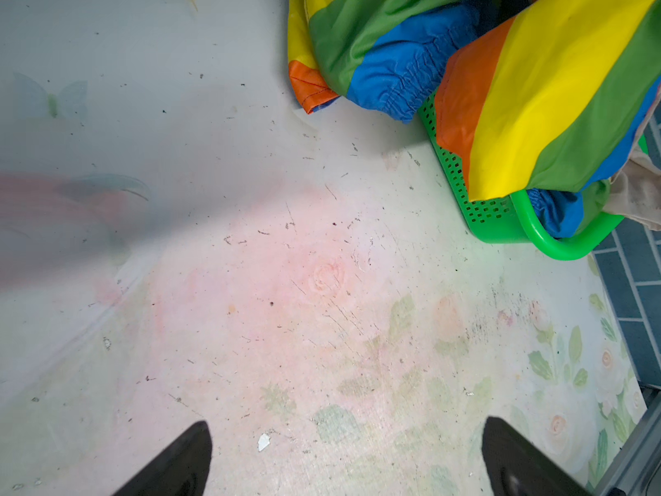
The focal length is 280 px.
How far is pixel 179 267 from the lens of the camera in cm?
23.0

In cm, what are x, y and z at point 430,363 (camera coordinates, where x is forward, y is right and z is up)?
(29.3, 11.1, -12.0)

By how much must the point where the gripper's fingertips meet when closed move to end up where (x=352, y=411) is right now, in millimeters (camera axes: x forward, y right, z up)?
(165, 16, -90)

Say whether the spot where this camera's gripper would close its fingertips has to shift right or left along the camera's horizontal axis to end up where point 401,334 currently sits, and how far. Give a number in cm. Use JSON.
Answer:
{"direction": "right", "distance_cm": 7.2}

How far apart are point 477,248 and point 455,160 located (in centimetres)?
10.8

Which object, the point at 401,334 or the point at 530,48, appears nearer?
the point at 530,48

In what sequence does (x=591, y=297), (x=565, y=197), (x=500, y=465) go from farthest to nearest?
(x=591, y=297)
(x=565, y=197)
(x=500, y=465)

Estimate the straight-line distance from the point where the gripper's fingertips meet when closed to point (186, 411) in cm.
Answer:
17.9

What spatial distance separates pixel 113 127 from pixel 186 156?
5.2 cm

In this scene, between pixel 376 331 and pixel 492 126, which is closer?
pixel 492 126

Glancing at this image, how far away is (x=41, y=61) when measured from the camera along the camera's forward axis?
226 mm

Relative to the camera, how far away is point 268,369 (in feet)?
0.781

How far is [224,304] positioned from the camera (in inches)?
9.30

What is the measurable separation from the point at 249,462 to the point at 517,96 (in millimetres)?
324

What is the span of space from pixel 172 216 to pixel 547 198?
33.7cm

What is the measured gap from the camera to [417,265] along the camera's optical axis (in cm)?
30.9

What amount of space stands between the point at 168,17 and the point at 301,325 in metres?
0.278

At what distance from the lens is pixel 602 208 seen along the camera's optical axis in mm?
280

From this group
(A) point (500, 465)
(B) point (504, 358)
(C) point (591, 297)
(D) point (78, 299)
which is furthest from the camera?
(C) point (591, 297)

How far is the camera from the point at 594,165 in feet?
0.663

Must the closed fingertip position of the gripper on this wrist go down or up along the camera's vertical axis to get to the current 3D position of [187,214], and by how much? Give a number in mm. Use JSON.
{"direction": "up", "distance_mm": 82}

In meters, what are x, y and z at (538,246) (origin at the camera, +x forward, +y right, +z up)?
(0.244, 0.192, 0.001)

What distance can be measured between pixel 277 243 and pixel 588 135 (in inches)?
9.86

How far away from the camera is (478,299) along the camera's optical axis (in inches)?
13.10

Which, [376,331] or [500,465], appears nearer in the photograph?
[500,465]

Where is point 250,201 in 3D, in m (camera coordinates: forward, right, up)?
(0.259, -0.072, 0.037)

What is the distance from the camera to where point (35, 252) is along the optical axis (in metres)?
0.203
